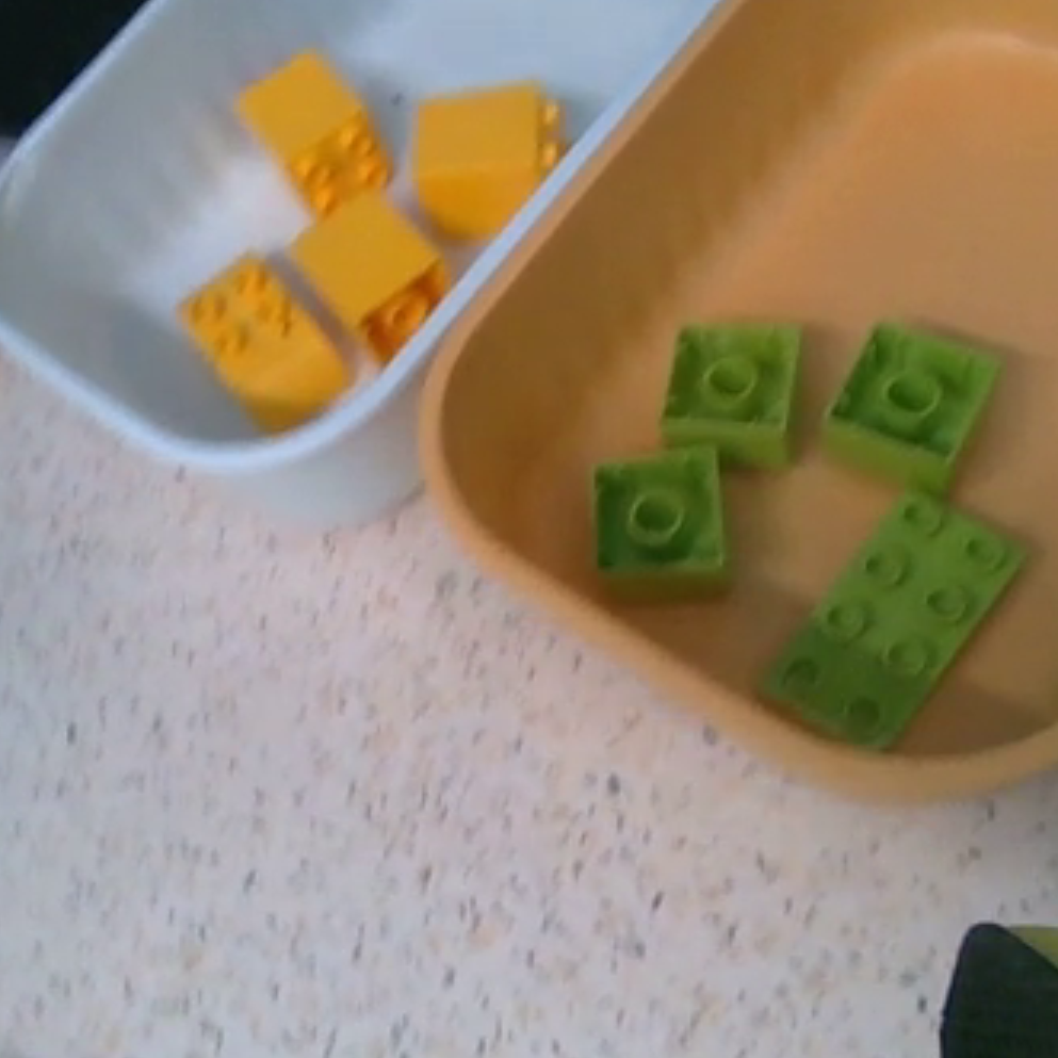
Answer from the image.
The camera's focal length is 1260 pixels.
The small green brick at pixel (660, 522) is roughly 1.2 inches across.
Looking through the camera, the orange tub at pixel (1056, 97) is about 13.8 inches away.
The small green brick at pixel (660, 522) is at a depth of 12.3 inches.
